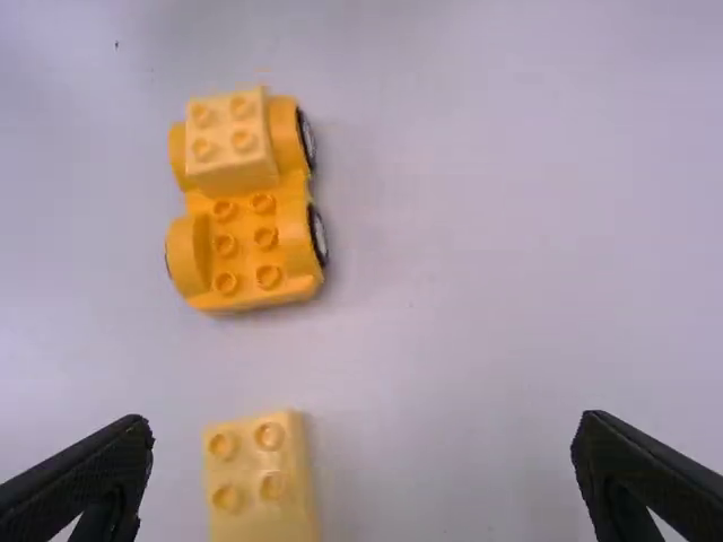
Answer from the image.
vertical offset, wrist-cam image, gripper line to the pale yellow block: Up 4.1 centimetres.
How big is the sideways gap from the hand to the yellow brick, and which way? Left 3.5 centimetres.
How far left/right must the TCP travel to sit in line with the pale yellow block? Left 5.3 centimetres.
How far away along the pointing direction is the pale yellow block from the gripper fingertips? Approximately 10.6 centimetres.
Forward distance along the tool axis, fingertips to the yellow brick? Approximately 3.1 centimetres.
